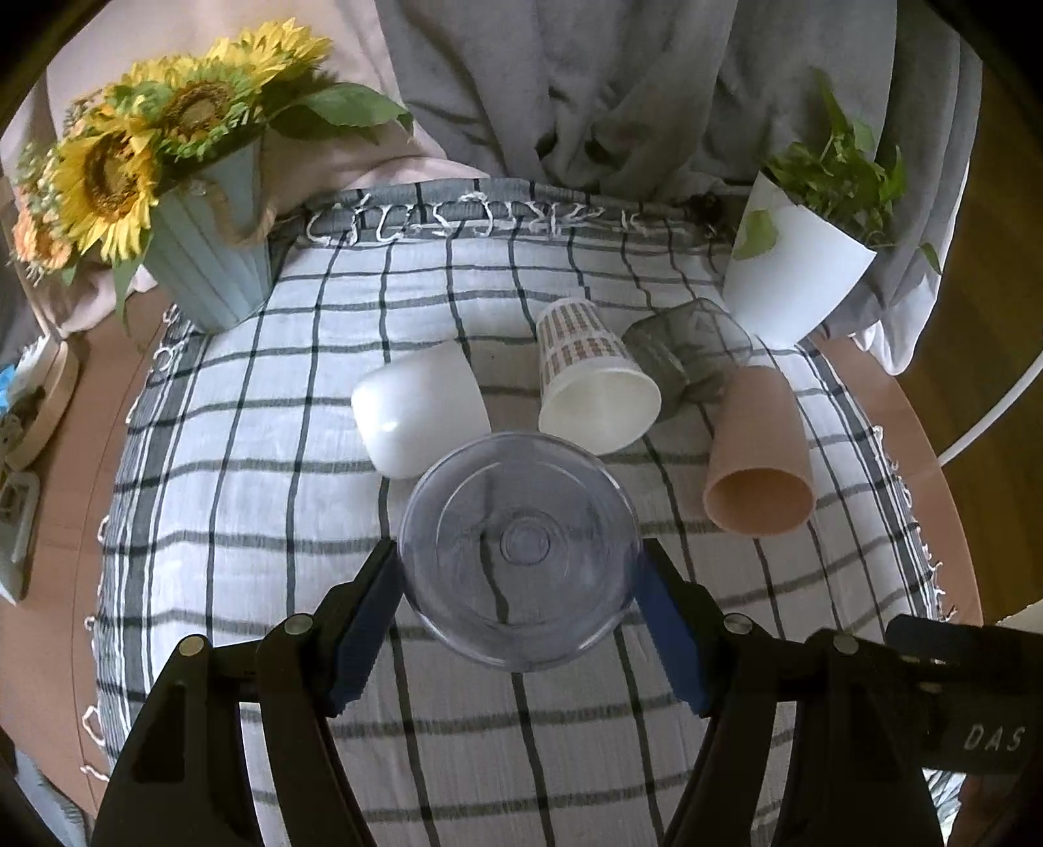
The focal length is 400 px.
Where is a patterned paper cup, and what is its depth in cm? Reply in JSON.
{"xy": [587, 385], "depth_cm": 21.1}
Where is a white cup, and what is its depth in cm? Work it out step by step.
Pixel: (421, 417)
Edge pixels: (362, 441), (476, 380)
Apparent span = sqrt((476 - 362)**2 + (441 - 380)**2) = 129 px
Physical span ~ 6.7 cm
Distance = focal length * physical span / apparent span = 400 * 6.7 / 129 = 20.8 cm
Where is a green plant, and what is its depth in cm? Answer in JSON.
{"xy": [802, 261], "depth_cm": 26.0}
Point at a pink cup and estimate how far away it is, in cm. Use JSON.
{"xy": [760, 457], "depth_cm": 19.2}
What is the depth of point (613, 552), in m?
0.101
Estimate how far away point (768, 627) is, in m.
0.203
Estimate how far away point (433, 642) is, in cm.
19.0
